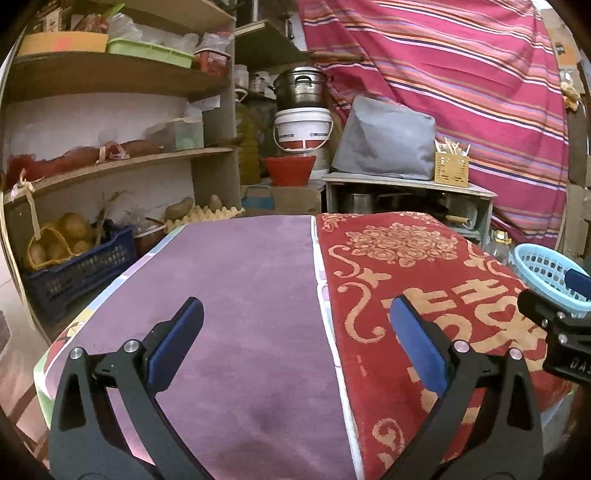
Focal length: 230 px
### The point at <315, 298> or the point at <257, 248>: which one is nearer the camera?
point at <315, 298>

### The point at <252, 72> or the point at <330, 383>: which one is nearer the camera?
point at <330, 383>

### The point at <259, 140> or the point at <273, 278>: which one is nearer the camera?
point at <273, 278>

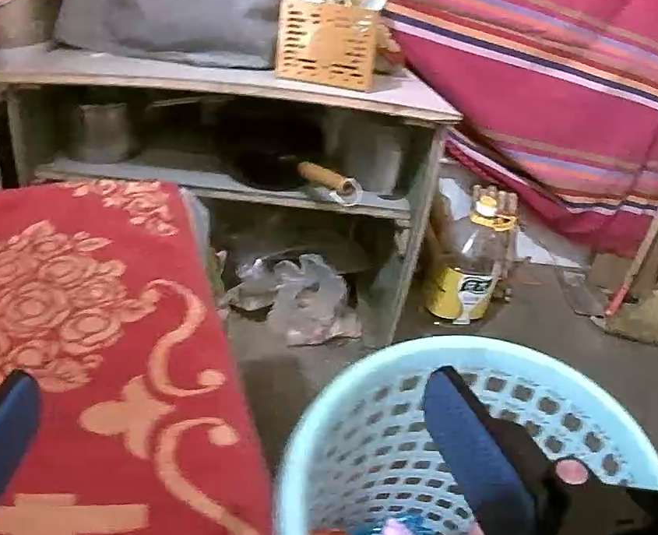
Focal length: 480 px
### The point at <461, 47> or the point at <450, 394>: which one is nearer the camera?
point at <450, 394>

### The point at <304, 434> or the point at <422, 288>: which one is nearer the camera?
point at <304, 434>

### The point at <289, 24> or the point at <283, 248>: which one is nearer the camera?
point at <289, 24>

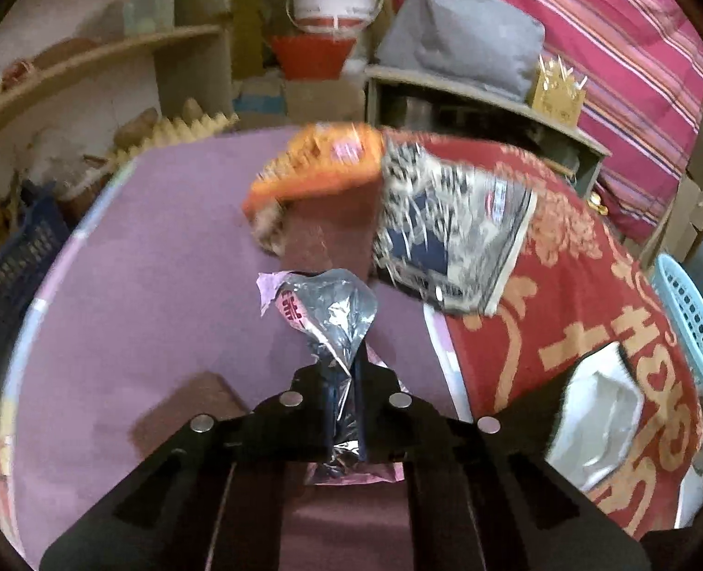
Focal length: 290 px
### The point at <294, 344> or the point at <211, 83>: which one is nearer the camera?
point at <294, 344>

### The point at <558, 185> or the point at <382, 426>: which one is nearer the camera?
point at <382, 426>

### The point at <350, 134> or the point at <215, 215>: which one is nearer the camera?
point at <350, 134>

